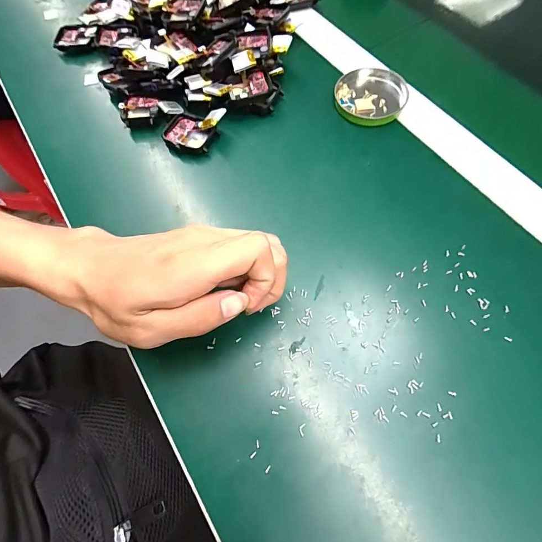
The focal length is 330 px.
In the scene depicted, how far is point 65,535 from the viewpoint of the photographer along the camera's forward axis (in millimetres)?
232

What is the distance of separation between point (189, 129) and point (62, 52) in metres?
0.21

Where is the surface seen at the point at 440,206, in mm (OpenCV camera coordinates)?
(137, -52, 268)

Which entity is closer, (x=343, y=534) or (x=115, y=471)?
(x=343, y=534)

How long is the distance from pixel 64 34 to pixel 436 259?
457 millimetres

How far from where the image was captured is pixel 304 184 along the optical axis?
0.30 meters

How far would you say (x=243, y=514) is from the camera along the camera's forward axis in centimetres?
19.3

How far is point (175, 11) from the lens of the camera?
0.33 meters

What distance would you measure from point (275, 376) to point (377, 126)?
9.54 inches

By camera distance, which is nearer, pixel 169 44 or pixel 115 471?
pixel 115 471

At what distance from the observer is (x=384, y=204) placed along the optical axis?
0.28 metres

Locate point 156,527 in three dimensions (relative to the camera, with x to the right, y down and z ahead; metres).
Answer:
(-0.086, 0.193, 0.248)

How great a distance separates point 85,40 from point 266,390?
42.1 centimetres

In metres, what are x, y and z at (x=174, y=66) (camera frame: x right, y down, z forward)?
(-0.089, -0.189, 0.307)

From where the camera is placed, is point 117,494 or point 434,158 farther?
point 434,158

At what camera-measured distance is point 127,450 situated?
268 millimetres

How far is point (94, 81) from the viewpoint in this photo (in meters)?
0.35

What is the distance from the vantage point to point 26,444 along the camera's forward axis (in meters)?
0.27

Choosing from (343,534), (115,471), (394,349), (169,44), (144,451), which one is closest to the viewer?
(343,534)

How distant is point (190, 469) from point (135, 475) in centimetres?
8.5

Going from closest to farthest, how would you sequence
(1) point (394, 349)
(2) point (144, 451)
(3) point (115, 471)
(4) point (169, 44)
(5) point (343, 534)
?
(5) point (343, 534) < (1) point (394, 349) < (3) point (115, 471) < (2) point (144, 451) < (4) point (169, 44)

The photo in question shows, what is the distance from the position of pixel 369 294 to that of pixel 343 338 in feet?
0.13

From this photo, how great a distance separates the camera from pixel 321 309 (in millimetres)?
240
